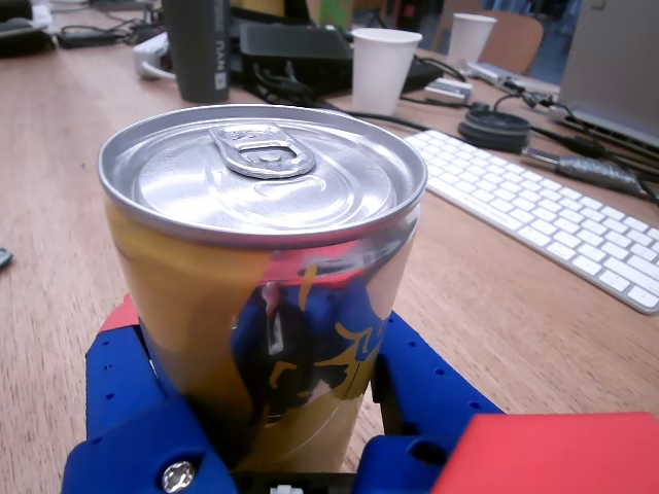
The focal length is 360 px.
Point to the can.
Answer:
(263,222)

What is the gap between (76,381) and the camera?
0.171 meters

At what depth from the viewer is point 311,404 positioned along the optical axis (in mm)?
80

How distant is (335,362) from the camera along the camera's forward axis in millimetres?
75

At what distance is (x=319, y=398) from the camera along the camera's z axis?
0.080 metres

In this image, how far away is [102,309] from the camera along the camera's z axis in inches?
8.05
